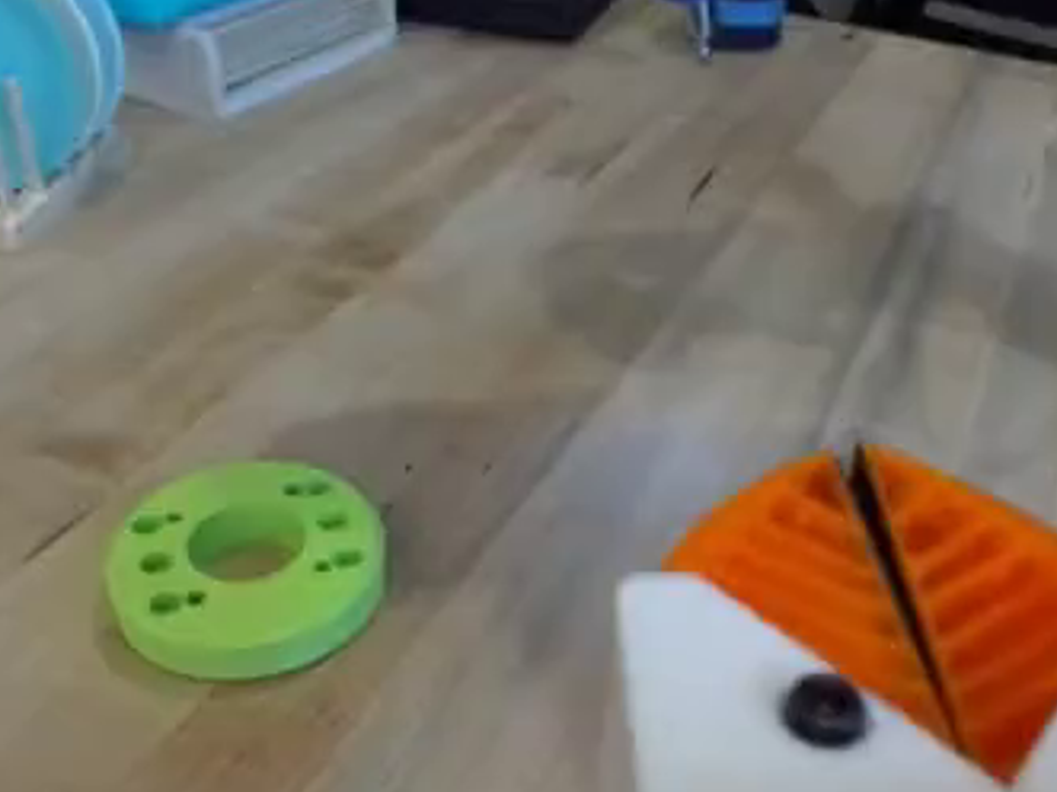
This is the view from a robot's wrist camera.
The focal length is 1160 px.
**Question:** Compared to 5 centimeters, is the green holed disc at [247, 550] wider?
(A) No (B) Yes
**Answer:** B

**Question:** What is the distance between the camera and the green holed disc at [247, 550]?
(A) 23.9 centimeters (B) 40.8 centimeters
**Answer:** B

